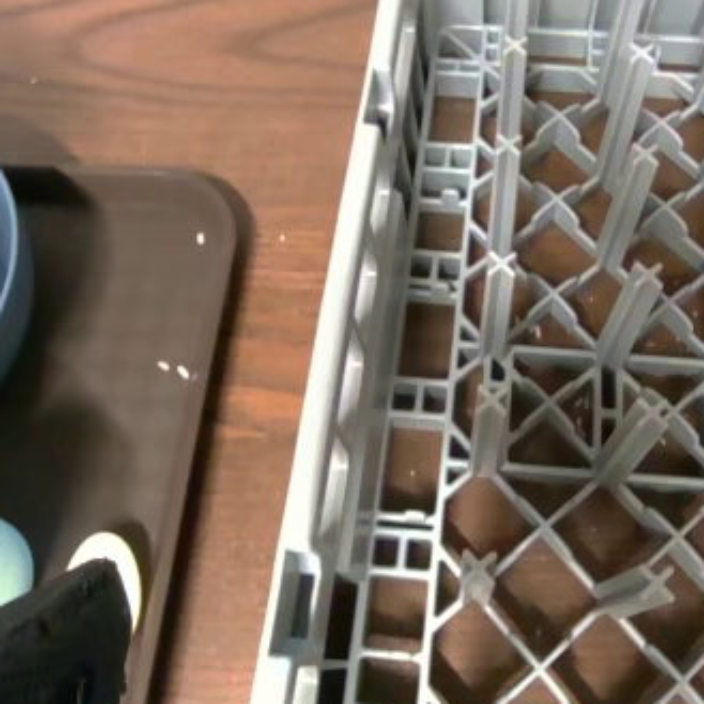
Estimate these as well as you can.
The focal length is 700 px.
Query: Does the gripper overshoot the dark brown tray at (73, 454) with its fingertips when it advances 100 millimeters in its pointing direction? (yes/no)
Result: no
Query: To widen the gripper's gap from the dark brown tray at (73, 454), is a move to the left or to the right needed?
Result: right
